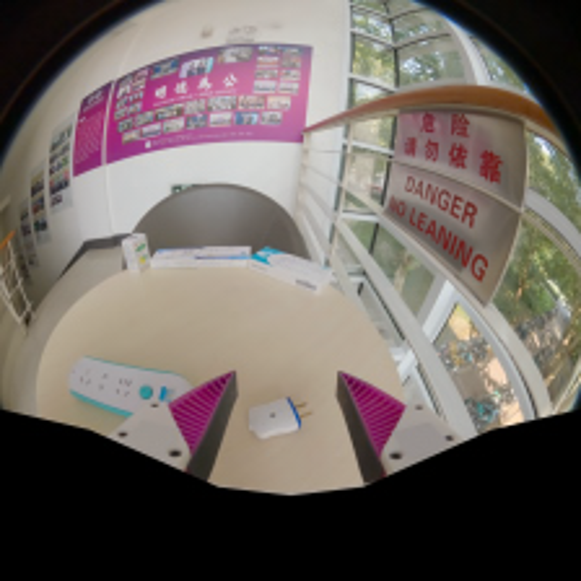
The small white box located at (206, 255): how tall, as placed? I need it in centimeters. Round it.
It's 2 centimetres tall.

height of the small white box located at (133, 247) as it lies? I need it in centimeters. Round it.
It's 7 centimetres tall.

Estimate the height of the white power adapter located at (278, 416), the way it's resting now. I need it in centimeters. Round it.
I'd say 2 centimetres.

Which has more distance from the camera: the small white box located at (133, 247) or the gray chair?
The more distant is the gray chair.

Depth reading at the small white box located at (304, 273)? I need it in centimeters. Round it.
Roughly 41 centimetres from the viewpoint.

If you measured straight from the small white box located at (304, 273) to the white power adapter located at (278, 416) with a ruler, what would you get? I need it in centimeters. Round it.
26 centimetres or so.

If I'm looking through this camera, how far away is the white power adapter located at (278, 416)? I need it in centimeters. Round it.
The depth is 20 centimetres.

